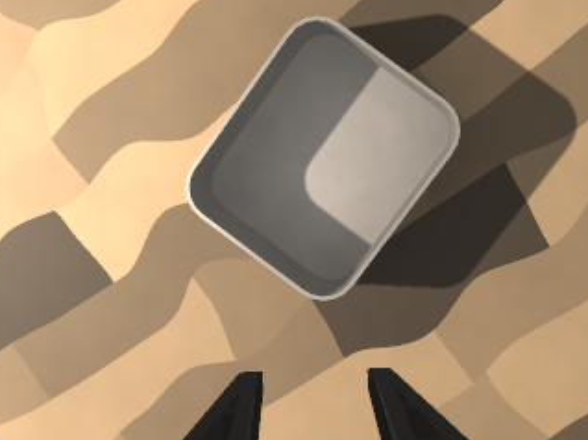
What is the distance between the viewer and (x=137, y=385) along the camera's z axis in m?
0.521

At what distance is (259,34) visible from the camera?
48.8cm

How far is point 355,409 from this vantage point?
0.503 metres

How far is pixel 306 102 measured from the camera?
1.590 feet

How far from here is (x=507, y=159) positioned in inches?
18.67

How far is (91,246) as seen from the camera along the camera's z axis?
0.516 meters

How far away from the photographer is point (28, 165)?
51.7 centimetres

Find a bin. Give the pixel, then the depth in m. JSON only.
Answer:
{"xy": [322, 158], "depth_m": 0.487}

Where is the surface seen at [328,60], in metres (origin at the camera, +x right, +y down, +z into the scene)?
(0.022, -0.101, 0.480)

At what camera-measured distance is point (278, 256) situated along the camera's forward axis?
475mm

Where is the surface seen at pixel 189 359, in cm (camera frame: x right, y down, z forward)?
(-6.9, 9.2, 51.5)
